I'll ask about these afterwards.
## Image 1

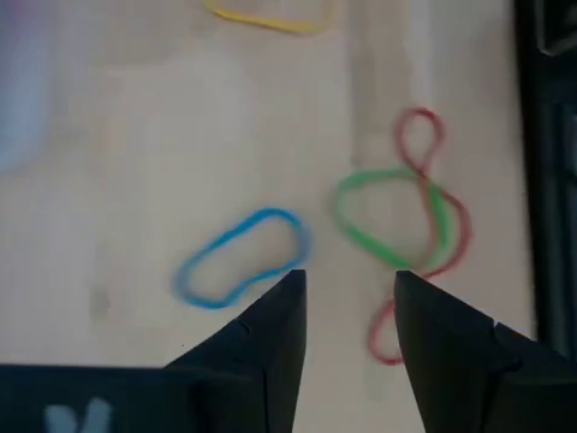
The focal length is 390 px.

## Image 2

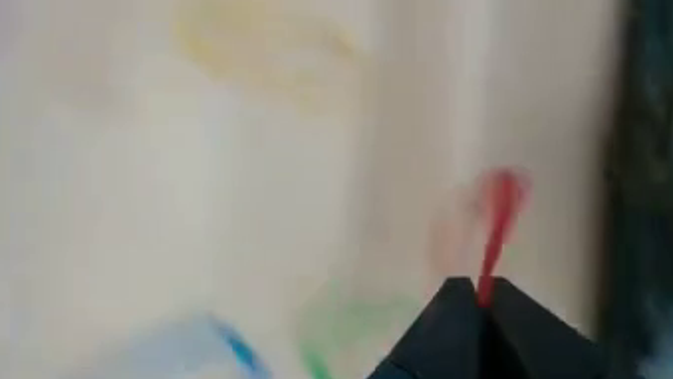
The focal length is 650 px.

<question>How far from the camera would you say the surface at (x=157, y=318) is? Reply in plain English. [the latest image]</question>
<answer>Close to 25.3 cm.</answer>
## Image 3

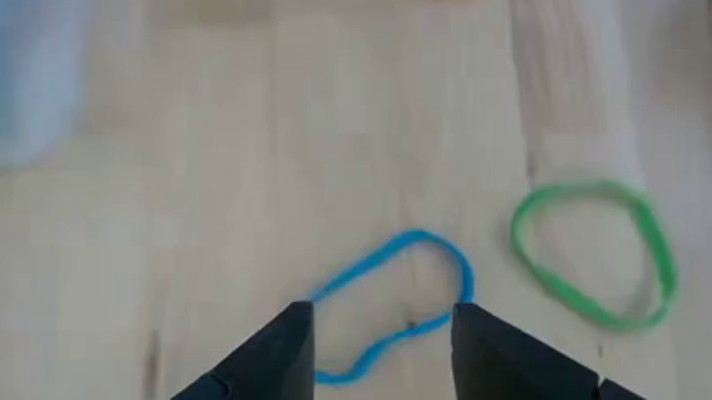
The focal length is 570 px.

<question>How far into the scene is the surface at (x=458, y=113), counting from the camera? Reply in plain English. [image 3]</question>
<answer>22.2 cm, roughly.</answer>
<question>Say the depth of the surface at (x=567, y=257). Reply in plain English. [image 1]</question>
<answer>It's 20.6 cm away.</answer>
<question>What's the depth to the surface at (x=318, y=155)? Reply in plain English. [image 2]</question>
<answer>The depth is 25.3 cm.</answer>
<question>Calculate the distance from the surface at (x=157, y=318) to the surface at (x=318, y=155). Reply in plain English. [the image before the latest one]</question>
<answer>8.8 cm or so.</answer>
